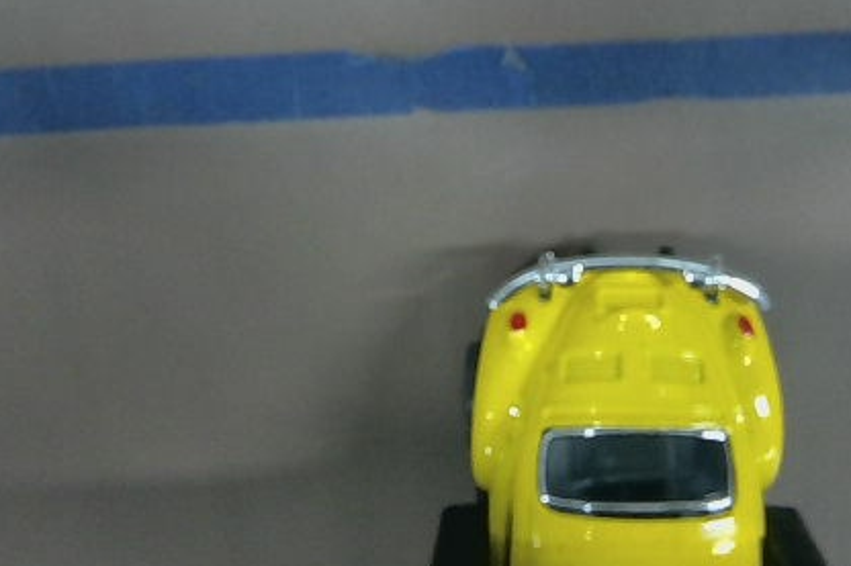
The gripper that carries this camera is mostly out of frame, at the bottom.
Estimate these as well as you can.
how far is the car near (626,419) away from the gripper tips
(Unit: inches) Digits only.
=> 1.8
